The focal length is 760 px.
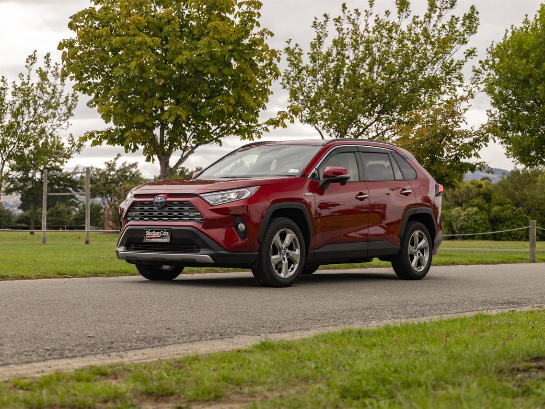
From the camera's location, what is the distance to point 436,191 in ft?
41.2

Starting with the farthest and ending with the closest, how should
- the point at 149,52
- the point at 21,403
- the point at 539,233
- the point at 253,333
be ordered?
the point at 539,233 > the point at 149,52 > the point at 253,333 > the point at 21,403

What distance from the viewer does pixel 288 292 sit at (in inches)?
360

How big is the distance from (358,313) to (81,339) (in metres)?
2.95

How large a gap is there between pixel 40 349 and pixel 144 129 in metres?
11.8

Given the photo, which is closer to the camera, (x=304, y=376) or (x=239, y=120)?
(x=304, y=376)

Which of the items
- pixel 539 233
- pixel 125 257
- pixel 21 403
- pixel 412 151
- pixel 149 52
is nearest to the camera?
pixel 21 403

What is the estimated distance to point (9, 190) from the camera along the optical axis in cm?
7277

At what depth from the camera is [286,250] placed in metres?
9.72

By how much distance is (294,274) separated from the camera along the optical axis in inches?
386

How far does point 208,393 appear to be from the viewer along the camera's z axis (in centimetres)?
374

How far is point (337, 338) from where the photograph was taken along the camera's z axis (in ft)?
17.9

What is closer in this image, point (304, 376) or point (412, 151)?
point (304, 376)

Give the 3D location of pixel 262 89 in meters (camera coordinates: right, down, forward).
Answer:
(-0.22, -2.61, 17.41)

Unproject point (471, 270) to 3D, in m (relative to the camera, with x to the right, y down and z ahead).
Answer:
(3.86, 1.28, 14.82)

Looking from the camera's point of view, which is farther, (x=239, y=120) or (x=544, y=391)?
(x=239, y=120)

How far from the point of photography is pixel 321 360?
14.8 feet

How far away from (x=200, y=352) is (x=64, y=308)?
240 centimetres

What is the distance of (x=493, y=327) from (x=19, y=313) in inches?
157

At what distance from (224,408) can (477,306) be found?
5310mm

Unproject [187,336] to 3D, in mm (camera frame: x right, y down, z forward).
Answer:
(-638, 990, 5721)

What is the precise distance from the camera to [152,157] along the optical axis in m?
17.3

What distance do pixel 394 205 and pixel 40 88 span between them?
96.5 ft
